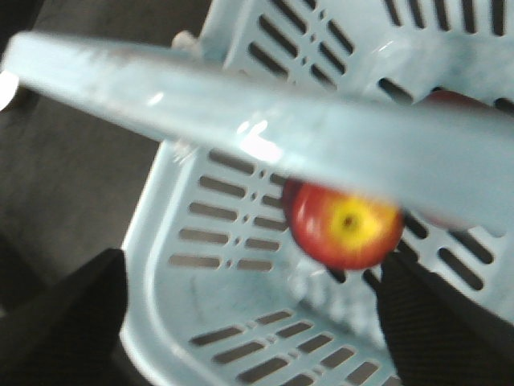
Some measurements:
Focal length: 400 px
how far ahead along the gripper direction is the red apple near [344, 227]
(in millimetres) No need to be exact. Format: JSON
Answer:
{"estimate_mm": 103}
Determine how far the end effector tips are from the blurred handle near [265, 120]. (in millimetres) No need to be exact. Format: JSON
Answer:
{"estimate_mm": 54}
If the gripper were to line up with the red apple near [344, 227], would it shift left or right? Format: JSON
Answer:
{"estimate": "right"}
